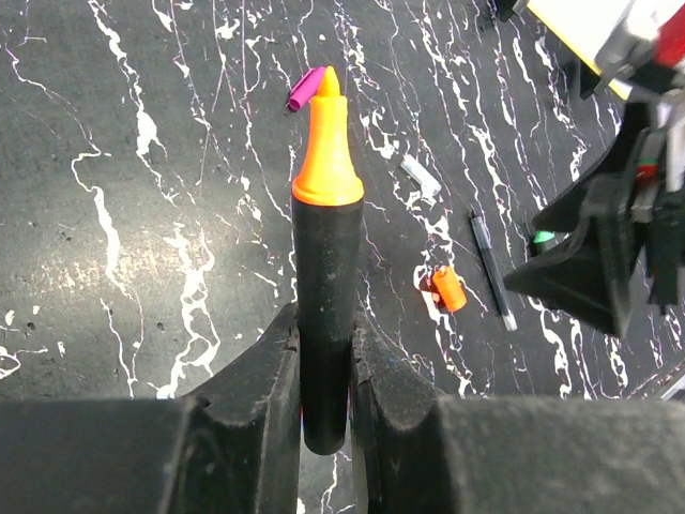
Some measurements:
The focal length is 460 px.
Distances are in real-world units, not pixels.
| range the spot at [335, 247] to the spot at [133, 139] | 22.2 centimetres |
| the spot at [482, 94]–the spot at [37, 168] distance | 40.0 centimetres |
| distance camera to the spot at [37, 168] | 24.4 centimetres |
| further back: the spot at [607, 401] or the spot at [448, 28] | the spot at [448, 28] |
| camera distance difference the spot at [234, 178] vs the spot at [335, 247] | 20.4 centimetres |
| further back: the spot at [133, 139] or the spot at [482, 94] | the spot at [482, 94] |
| point-to-point distance the spot at [607, 401]–the spot at [234, 178] | 29.4 centimetres |
